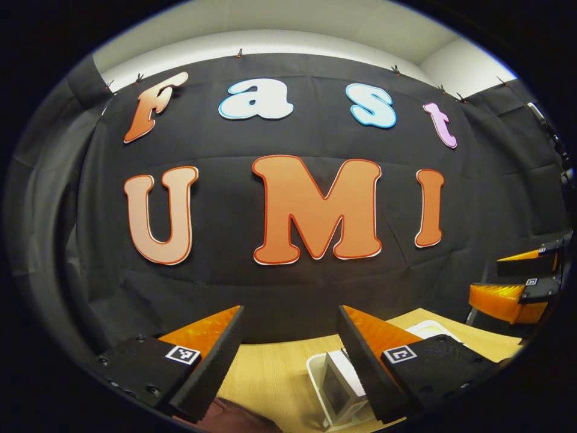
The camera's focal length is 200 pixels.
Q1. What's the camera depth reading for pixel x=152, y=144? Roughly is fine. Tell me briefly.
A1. Close to 0.49 m.

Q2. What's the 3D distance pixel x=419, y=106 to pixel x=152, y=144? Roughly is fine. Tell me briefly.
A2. Somewhere around 1.10 m.

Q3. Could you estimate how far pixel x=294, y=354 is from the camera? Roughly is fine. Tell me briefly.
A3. The camera is 0.51 m from pixel x=294, y=354.

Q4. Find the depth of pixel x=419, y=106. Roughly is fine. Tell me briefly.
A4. 0.58 m, roughly.

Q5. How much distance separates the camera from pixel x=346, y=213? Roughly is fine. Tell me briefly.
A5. Depth: 0.52 m.

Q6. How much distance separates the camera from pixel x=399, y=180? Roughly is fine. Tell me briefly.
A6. Roughly 0.56 m from the viewpoint.

